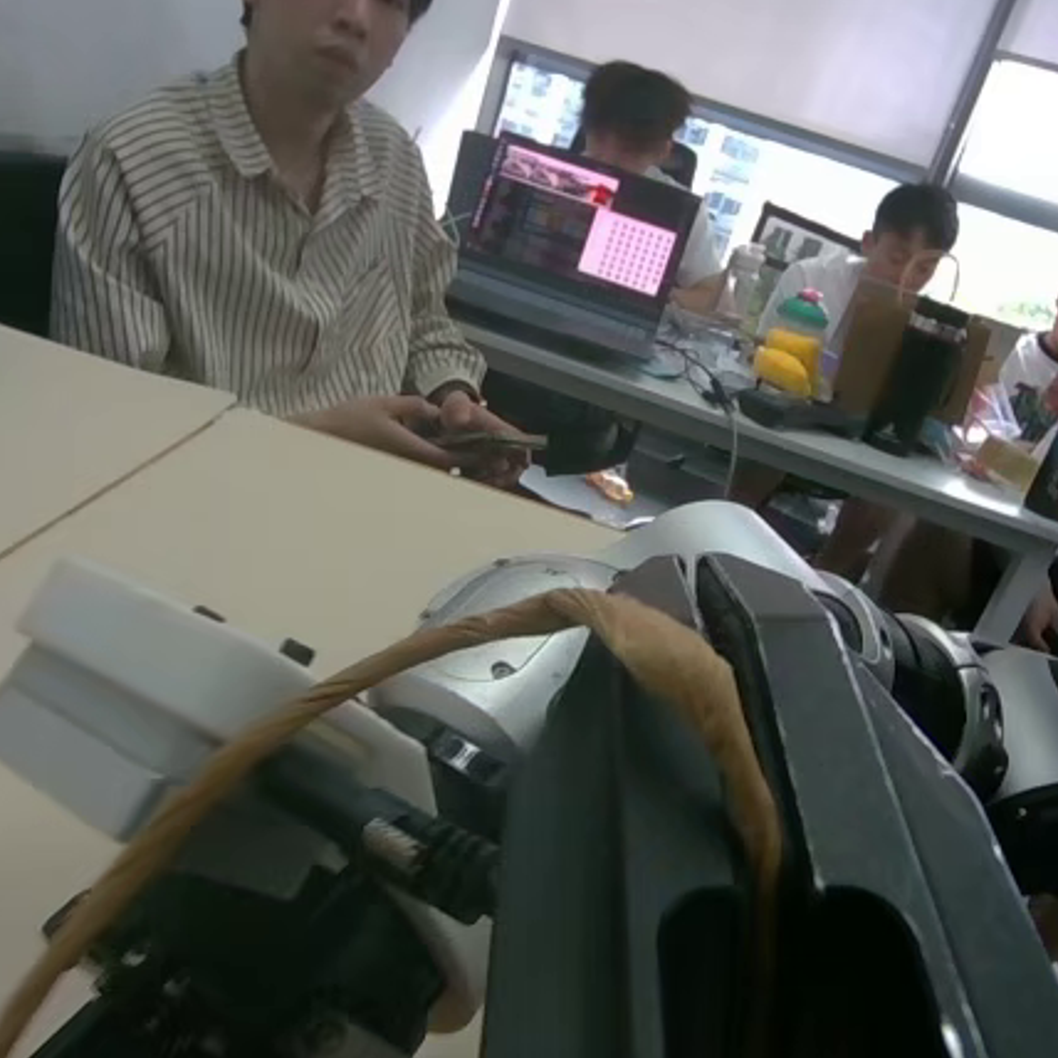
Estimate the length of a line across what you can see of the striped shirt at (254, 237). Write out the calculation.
Actual size ≈ 40.1 cm
Edge pixels: (68, 175), (443, 300)
Size in pixels = √((443 − 68)² + (300 − 175)²) = 395 px
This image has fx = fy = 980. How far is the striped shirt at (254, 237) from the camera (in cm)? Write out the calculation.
Distance from the camera = focal length × actual size ÷ size in pixels = 980 × 40.1 ÷ 395 = 99.5 cm
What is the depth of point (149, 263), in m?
0.959
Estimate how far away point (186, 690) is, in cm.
11.6
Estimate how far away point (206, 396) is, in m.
0.776
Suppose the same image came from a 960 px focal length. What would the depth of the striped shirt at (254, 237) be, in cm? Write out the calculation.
Distance from the camera = focal length × actual size ÷ size in pixels = 960 × 40.1 ÷ 395 = 97.5 cm
